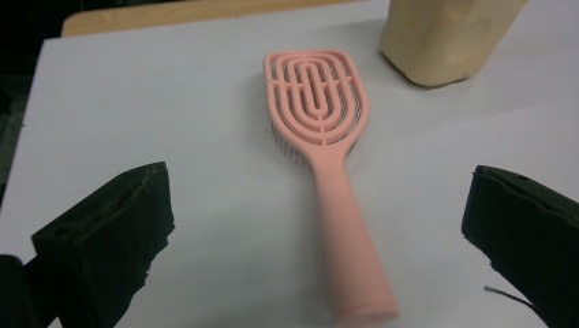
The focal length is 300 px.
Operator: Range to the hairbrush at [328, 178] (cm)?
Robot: About 17.9cm.
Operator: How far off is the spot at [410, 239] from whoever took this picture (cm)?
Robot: About 18.8cm.
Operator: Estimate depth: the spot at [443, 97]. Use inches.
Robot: About 10.7in.
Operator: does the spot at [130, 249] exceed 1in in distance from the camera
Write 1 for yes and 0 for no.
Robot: 1
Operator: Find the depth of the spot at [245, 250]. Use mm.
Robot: About 179mm.
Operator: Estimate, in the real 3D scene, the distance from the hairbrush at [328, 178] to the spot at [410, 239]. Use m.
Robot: About 0.067m.
